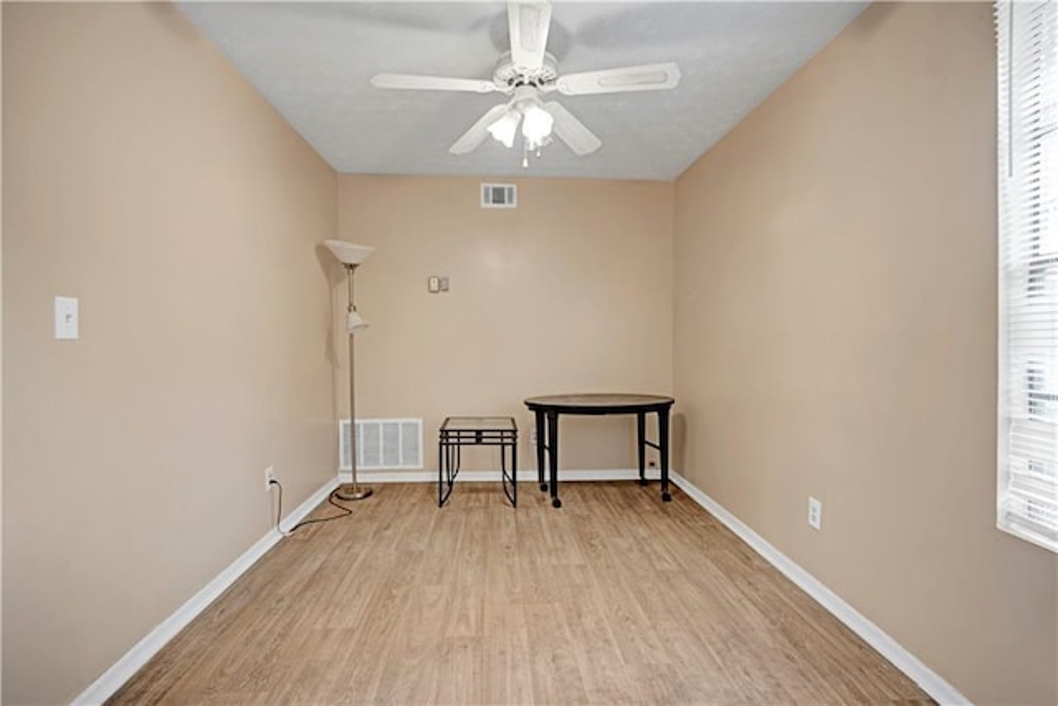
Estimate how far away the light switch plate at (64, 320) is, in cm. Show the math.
Endpoints: (66, 296), (66, 339)
Physical size ≈ 12.1 cm
Size in pixels = 339 - 296 = 43 px
Focal length ≈ 520 px
Distance = focal length · physical size / size in pixels = 520 · 12.1 / 43 = 146.3 cm
